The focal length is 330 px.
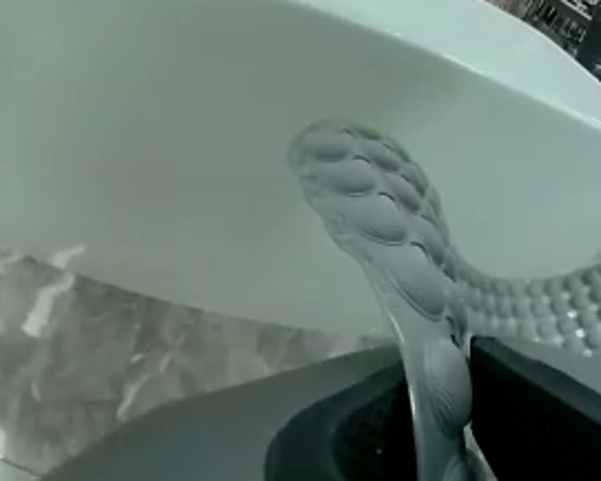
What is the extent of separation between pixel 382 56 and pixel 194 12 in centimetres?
16.3

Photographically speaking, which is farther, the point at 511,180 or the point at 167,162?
the point at 167,162

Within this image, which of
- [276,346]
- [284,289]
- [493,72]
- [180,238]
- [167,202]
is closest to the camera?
[493,72]

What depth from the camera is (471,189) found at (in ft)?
1.154

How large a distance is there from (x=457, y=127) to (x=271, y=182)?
0.706 ft

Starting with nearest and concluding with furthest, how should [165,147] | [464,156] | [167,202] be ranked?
1. [464,156]
2. [165,147]
3. [167,202]

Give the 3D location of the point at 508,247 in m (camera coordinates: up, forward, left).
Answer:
(-0.020, 0.432, -0.299)

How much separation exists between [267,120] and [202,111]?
64mm

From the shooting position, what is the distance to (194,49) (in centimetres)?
28.3

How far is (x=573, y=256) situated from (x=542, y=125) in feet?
1.041

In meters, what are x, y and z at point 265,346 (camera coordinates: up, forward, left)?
(-0.197, 0.672, 0.072)

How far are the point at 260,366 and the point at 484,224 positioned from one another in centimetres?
46.9

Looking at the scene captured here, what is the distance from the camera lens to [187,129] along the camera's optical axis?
356 millimetres

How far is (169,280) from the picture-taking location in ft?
2.081

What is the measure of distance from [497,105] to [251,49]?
23.1 centimetres

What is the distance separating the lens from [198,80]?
0.307 m

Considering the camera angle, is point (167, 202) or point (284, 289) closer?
point (167, 202)

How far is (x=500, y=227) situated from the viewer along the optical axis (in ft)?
1.310

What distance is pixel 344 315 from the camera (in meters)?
0.641

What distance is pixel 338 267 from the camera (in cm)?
51.8

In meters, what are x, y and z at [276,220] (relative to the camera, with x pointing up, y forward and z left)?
(0.025, 0.449, 0.031)

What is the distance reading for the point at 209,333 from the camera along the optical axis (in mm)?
678

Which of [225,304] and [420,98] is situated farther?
[225,304]
